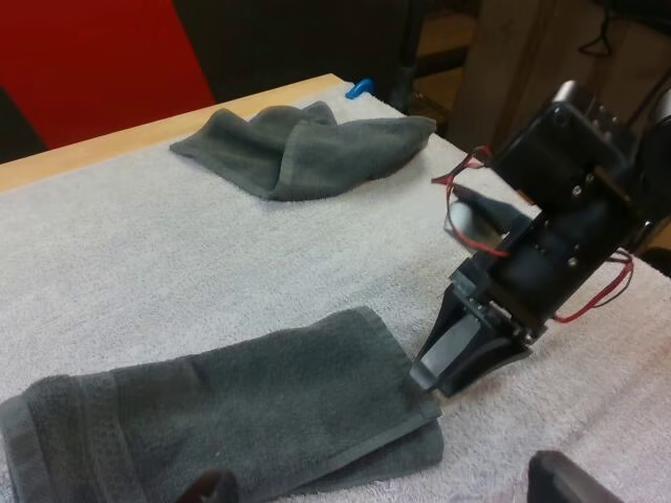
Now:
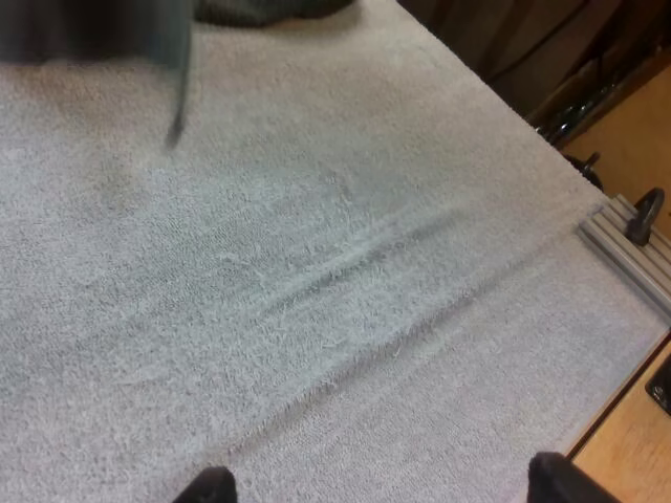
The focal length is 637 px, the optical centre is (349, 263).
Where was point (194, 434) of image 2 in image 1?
out of view
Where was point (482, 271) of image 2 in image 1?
[587, 398]
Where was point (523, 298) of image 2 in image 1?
[636, 421]
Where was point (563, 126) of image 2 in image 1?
[646, 222]
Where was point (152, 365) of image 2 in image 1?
out of view
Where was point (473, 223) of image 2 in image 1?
[568, 349]
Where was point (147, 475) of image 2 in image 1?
out of view
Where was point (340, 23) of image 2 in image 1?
[406, 177]
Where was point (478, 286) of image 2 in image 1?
[585, 415]
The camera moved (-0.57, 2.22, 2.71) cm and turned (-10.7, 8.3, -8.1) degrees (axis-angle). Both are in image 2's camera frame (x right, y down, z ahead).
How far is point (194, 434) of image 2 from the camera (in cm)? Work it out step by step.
Match in image 1: out of view, so can't triangulate
Depth by eye ≈ 35.1 cm
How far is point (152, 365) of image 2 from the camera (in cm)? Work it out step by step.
Match in image 1: out of view, so can't triangulate
Depth by eye ≈ 36.9 cm
